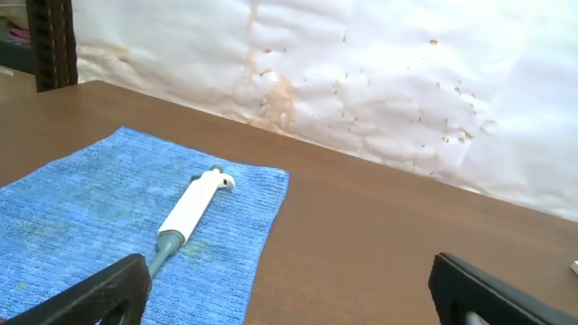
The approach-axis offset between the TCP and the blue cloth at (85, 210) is 7.0 inches.
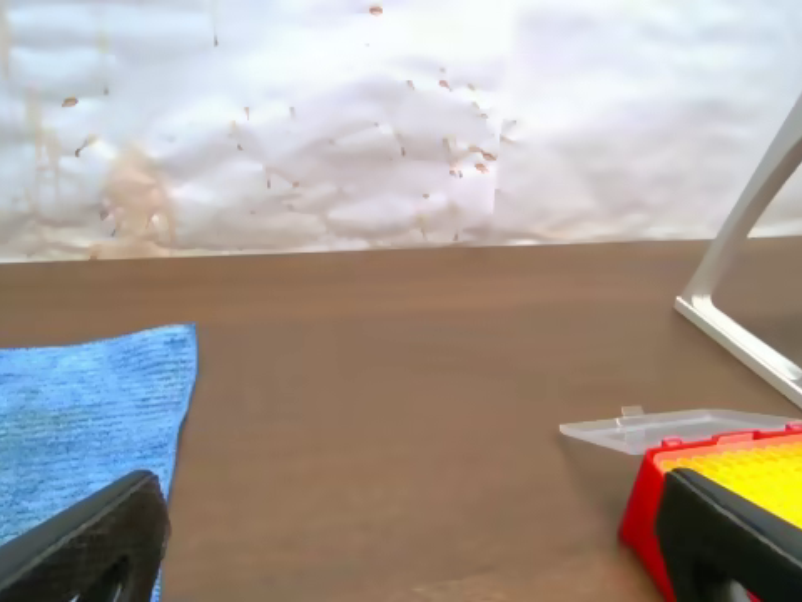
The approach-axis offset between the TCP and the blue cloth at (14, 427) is 7.3 inches.
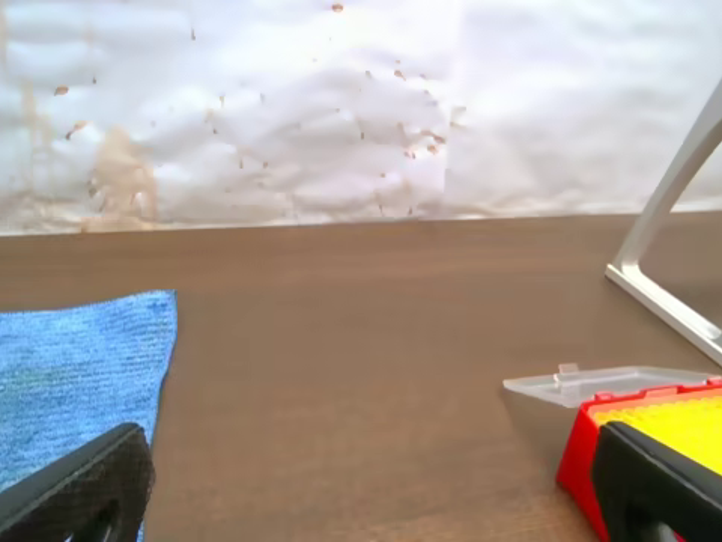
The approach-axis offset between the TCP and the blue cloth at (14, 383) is 7.3 inches.
